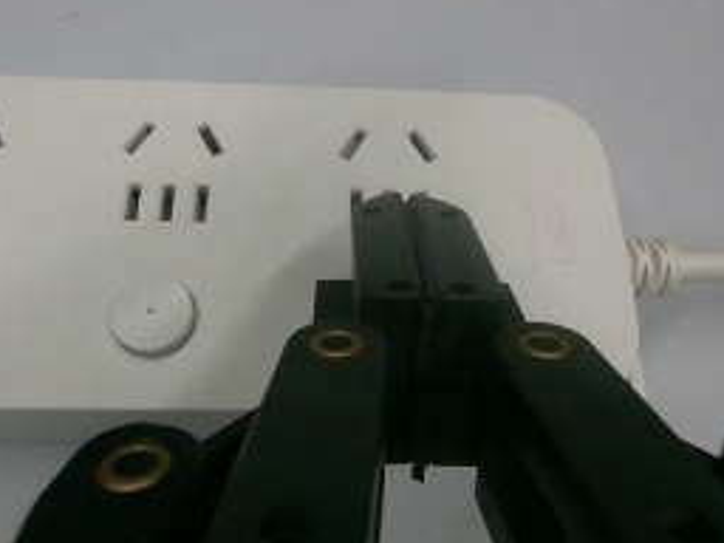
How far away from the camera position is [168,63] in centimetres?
16.5

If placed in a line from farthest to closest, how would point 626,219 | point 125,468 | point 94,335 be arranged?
point 626,219 > point 94,335 > point 125,468

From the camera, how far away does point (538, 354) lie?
2.94 inches

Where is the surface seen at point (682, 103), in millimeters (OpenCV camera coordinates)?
(91, -47, 173)

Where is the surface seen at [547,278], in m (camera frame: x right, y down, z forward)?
(0.035, 0.001, 0.114)

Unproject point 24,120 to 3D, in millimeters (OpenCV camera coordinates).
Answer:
(-66, -30, 120)

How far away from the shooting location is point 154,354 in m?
0.10

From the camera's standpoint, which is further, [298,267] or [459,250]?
[298,267]

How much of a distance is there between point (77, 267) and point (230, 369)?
0.03 m

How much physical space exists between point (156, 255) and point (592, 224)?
0.08 metres

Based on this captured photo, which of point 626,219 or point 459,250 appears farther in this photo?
point 626,219

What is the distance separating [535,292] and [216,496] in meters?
0.07

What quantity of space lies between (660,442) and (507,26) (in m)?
0.15

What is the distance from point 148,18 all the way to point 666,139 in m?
0.15

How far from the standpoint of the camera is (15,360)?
0.333 feet

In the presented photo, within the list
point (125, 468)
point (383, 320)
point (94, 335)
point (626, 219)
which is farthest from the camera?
point (626, 219)

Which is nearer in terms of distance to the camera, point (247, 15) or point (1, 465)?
point (1, 465)

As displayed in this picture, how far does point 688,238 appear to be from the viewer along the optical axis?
0.511 ft

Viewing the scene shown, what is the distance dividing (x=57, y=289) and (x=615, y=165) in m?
0.14

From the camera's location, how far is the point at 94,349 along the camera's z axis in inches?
4.07

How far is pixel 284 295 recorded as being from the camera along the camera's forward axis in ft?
0.36

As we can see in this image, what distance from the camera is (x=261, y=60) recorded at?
16.8 cm

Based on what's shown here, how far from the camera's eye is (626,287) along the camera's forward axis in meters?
0.12
